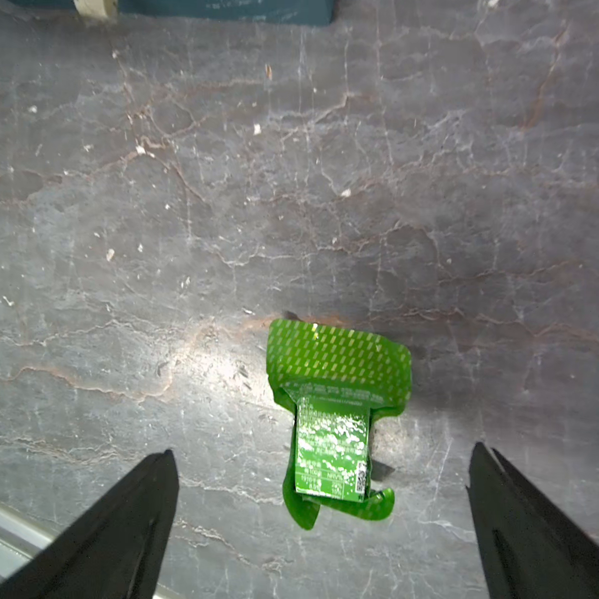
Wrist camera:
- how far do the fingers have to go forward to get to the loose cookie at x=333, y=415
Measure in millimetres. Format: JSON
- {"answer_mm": 42}
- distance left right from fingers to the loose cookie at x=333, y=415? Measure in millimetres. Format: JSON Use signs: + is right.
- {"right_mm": 6}
